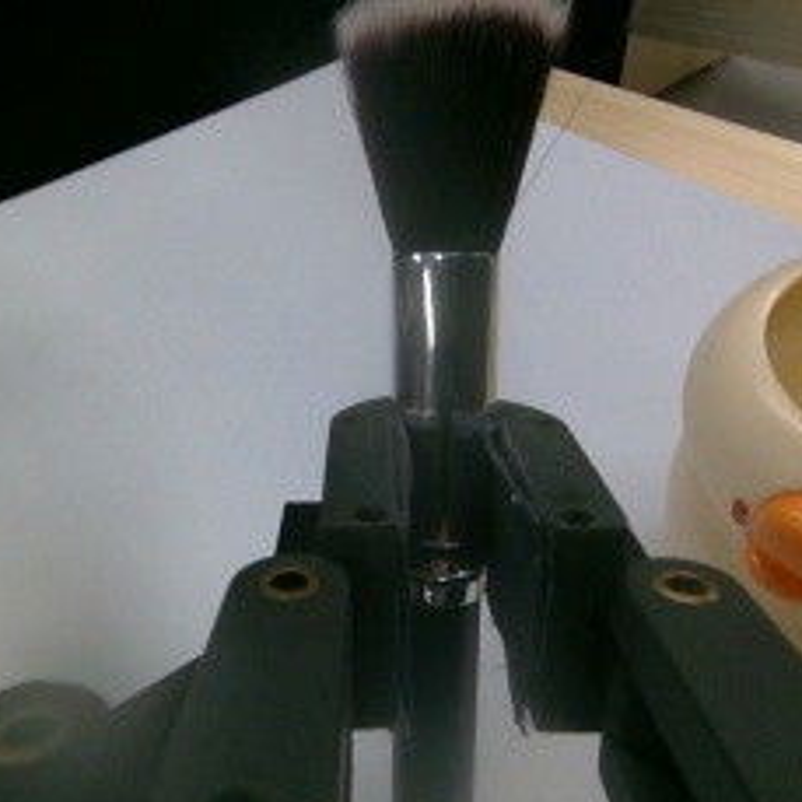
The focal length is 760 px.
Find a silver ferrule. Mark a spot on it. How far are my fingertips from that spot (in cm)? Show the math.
Where the fingertips would meet: at (433, 463), depth ≈ 11.2 cm
Silver ferrule: at (443, 278), depth ≈ 8.1 cm
Forward = object depth - fingertip depth = 8.1 - 11.2 = -3.1 cm
Right of the fingertips ≈ -0.1 cm
Down from the fingertips ≈ -2.2 cm
Straight-line distance = √(forward² + right² + down²) = √((-3.1)² + (-0.1)² + (-2.2)²) = 3.8 cm
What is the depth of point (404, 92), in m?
0.077
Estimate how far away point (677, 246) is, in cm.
34.5
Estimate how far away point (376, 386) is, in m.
0.310
